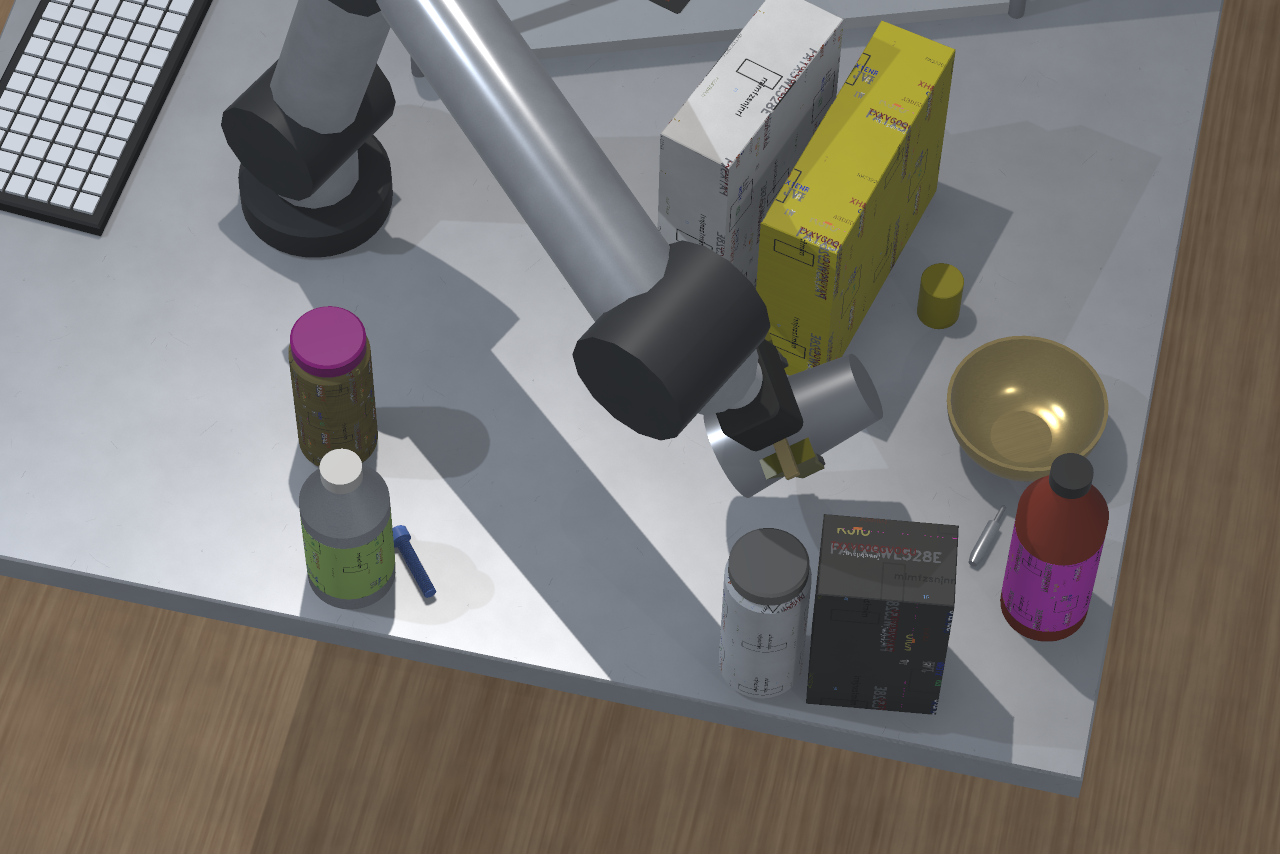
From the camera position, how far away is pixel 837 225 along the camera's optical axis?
105.48 inches

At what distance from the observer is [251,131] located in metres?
2.78

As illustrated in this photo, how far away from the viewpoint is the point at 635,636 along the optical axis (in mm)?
2699

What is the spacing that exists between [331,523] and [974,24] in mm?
747

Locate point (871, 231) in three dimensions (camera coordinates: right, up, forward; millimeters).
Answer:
(173, 146, 2748)

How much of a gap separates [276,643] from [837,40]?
123.2 centimetres

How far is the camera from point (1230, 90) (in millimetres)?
4130

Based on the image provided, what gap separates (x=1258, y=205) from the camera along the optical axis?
4.04 metres

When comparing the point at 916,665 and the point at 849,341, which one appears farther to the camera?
the point at 849,341

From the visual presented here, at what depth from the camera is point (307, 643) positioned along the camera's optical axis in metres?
3.73

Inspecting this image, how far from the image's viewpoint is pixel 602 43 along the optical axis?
9.781 feet

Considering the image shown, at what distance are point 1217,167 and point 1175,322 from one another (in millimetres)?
217

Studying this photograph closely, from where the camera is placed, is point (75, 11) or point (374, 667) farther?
point (374, 667)

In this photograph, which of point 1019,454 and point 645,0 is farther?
point 645,0

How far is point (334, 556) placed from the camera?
2.65 m

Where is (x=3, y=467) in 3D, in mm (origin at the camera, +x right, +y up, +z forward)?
(-479, -31, 2771)

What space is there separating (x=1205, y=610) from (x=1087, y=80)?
938 mm
